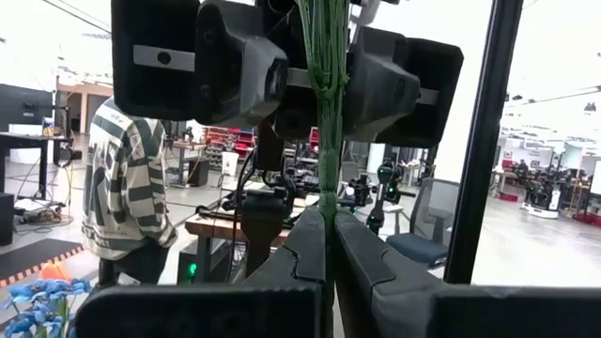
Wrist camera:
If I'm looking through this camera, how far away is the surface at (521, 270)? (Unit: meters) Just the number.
3.33
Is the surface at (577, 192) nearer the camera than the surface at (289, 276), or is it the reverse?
surface at (289, 276)
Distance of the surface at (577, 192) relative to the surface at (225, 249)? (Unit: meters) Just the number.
5.75
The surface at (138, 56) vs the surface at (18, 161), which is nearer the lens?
surface at (138, 56)
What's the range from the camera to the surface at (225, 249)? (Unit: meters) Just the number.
2.09
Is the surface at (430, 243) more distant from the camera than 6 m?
No
